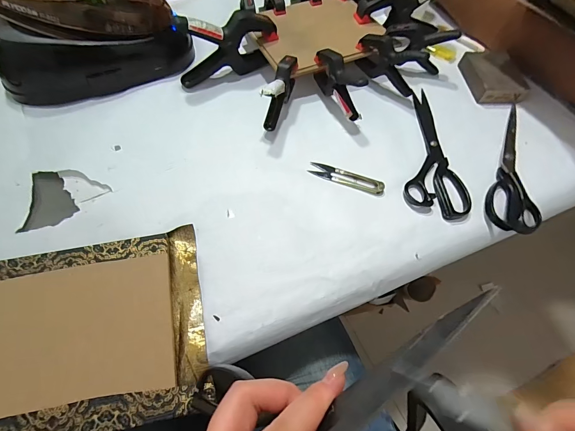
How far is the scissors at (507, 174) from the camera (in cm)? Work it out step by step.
Opposite edges: (511, 107), (538, 227)
Physical span parallel to the image plane ≈ 17.1 cm
Span in pixels = sqrt((538 - 511)^2 + (227 - 107)^2) = 123 px
Focal length ≈ 310 px
Depth = focal length * physical span / span in pixels = 310 * 17.1 / 123 = 43.1 cm
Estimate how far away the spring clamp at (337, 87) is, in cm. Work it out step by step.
Opposite edges: (319, 50), (358, 119)
Physical span parallel to the image plane ≈ 11.8 cm
Span in pixels = sqrt((358 - 319)^2 + (119 - 50)^2) = 79 px
Depth = focal length * physical span / span in pixels = 310 * 11.8 / 79 = 46.3 cm
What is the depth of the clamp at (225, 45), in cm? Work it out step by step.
Opposite edges: (182, 85), (275, 24)
Physical span parallel to the image plane ≈ 17.5 cm
Span in pixels = sqrt((275 - 182)^2 + (85 - 24)^2) = 111 px
Depth = focal length * physical span / span in pixels = 310 * 17.5 / 111 = 48.9 cm
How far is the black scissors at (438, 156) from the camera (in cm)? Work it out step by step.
Opposite edges: (412, 95), (465, 216)
Physical span parallel to the image plane ≈ 19.1 cm
Span in pixels = sqrt((465 - 412)^2 + (216 - 95)^2) = 132 px
Depth = focal length * physical span / span in pixels = 310 * 19.1 / 132 = 44.9 cm
